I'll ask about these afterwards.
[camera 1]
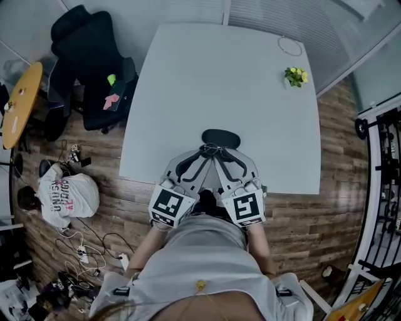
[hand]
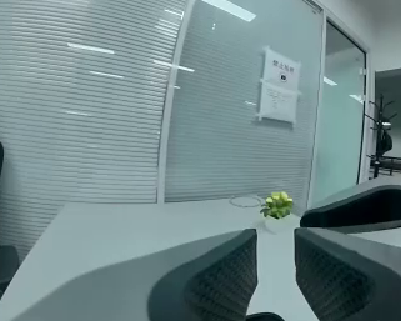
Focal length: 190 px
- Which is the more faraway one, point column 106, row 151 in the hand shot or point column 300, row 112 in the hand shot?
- Point column 300, row 112 in the hand shot.
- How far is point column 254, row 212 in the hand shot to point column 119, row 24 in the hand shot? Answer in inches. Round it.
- 43 inches.
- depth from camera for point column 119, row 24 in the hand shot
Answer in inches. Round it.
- 31 inches.
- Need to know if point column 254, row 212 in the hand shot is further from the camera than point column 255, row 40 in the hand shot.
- No.
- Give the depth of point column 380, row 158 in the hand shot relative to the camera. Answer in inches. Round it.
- 52 inches.
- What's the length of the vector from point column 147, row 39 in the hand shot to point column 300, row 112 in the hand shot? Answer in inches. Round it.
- 42 inches.
